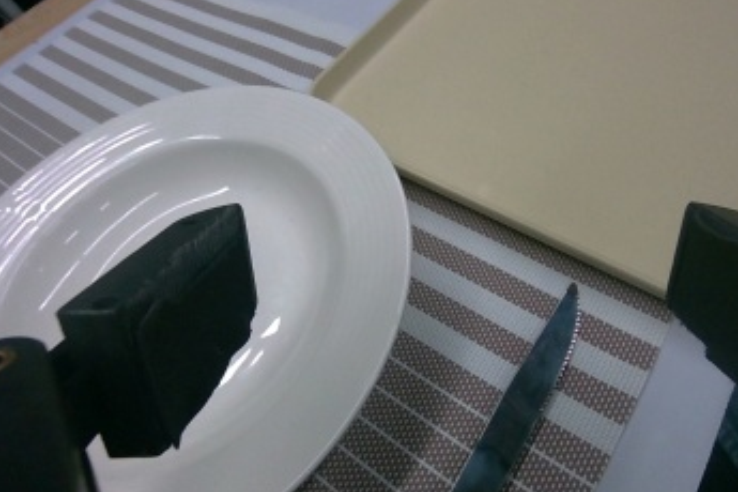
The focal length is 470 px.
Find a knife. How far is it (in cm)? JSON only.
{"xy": [531, 392], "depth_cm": 17.4}
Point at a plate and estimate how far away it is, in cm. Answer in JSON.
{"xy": [189, 200], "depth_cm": 23.3}
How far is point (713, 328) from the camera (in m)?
0.082
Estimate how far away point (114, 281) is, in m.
0.066
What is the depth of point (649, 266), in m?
0.195
